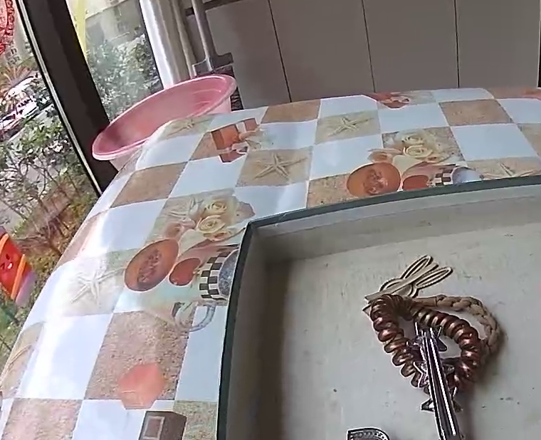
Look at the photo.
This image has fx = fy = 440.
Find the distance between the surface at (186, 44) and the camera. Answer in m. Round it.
The camera is 1.44 m from the surface at (186, 44).
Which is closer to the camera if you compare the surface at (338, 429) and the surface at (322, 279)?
The surface at (338, 429), by the look of it.
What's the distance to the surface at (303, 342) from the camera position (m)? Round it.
Roughly 0.22 m from the viewpoint.
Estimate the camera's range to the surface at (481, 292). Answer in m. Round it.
0.21 m or so.
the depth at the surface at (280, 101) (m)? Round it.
The surface at (280, 101) sits about 1.54 m away.
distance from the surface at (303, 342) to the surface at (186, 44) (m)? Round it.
Looks like 1.43 m.
